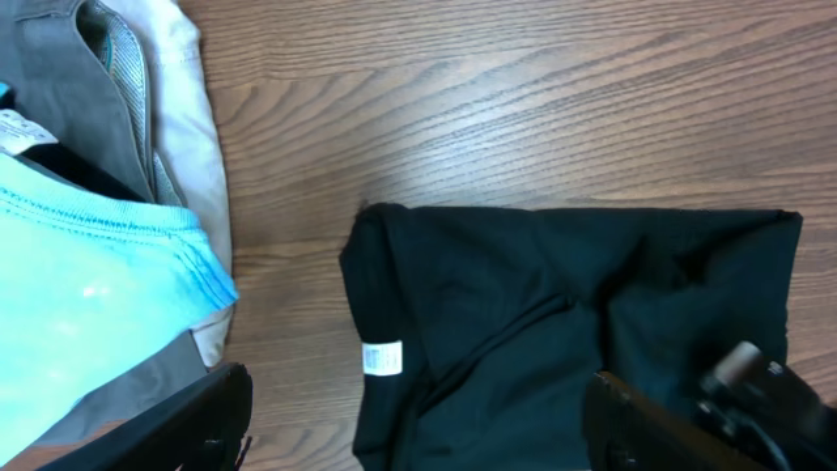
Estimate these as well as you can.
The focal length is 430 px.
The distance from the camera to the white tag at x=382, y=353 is 0.342 m.
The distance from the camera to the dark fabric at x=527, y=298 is 0.338 m.
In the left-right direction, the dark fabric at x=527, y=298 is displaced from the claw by 0.086 m to the right.
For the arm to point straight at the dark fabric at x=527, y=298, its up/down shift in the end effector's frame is 0.121 m down.
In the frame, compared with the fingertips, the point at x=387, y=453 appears lower.
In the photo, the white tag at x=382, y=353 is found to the left of the gripper.
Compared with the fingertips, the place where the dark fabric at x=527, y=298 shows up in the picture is higher.
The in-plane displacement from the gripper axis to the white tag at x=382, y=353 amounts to 0.029 m to the left and 0.163 m down.
